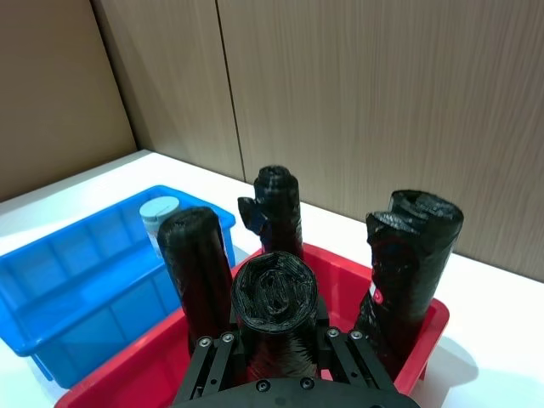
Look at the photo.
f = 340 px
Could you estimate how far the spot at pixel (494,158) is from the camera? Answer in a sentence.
In this image, the depth of the spot at pixel (494,158) is roughly 34.2 cm.
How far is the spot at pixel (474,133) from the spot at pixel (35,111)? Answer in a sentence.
Measured in 3D, the distance from the spot at pixel (474,133) to the spot at pixel (35,111) is 81.0 cm.
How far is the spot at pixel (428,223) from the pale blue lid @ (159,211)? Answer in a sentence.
Going straight from the spot at pixel (428,223) to the pale blue lid @ (159,211) covers 31.4 cm.
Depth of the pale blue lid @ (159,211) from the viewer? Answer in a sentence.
The pale blue lid @ (159,211) lies at roughly 41.2 cm from the camera.
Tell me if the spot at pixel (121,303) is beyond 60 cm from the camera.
No
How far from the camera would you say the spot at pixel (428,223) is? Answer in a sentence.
From the look of it, the spot at pixel (428,223) is 20.0 cm from the camera.
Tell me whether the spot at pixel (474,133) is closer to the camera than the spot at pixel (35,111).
Yes
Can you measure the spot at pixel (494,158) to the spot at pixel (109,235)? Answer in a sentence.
As the crow flies, the spot at pixel (494,158) to the spot at pixel (109,235) is 48.3 cm.
